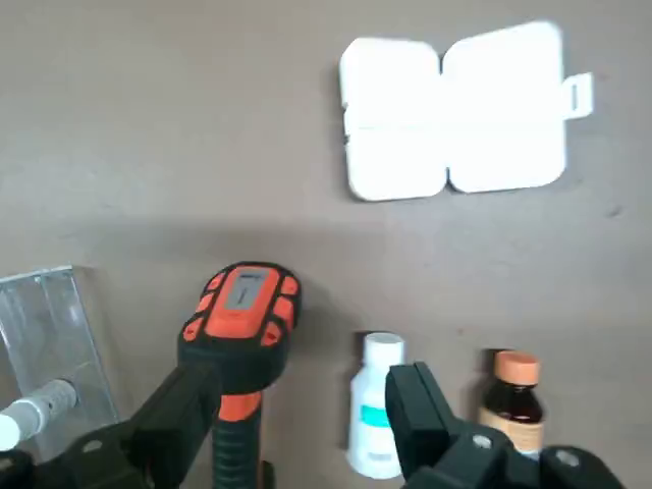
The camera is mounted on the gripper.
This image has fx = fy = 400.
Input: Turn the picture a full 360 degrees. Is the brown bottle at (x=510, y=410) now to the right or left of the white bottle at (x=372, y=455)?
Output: Right
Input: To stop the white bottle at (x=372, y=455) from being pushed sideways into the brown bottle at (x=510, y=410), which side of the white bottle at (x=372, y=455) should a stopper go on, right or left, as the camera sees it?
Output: Right
